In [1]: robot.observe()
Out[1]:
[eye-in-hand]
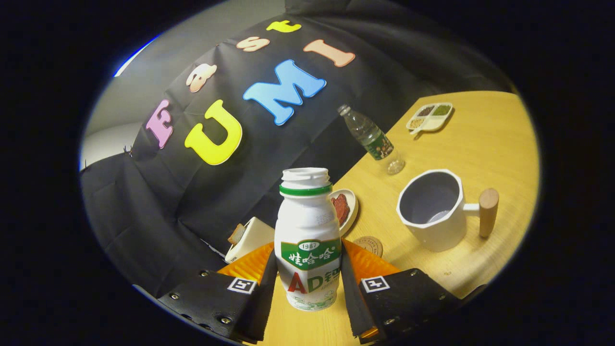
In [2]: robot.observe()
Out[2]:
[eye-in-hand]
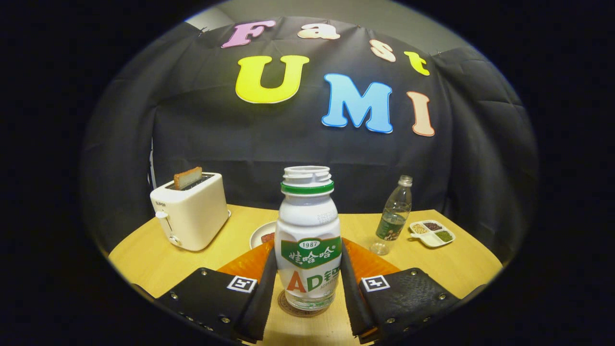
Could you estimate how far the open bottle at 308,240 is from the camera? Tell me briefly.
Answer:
Depth: 3.9 in.
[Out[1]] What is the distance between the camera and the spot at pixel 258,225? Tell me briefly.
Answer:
About 19.0 in.
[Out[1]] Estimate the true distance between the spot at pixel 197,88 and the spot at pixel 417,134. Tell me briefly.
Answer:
Roughly 43.2 in in a straight line.
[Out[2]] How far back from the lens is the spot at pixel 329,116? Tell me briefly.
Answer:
Roughly 22.8 in.
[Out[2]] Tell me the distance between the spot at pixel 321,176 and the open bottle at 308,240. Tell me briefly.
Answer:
Somewhere around 2.0 in.
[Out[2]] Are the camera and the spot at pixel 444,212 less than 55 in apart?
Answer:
yes
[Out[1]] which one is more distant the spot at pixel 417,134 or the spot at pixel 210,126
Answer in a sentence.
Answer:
That's the spot at pixel 210,126.
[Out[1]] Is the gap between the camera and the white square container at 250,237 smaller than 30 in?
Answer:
yes
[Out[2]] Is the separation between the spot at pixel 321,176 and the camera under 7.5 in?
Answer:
yes
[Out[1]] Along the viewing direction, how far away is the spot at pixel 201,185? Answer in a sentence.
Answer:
It's roughly 27.1 in from the lens.
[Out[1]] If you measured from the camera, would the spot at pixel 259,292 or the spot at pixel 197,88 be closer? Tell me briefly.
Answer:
The spot at pixel 259,292, it seems.
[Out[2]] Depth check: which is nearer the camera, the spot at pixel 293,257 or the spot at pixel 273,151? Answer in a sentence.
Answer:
The spot at pixel 293,257 is nearer the lens.
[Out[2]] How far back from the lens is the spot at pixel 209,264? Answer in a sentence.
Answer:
The camera is 9.9 in from the spot at pixel 209,264.
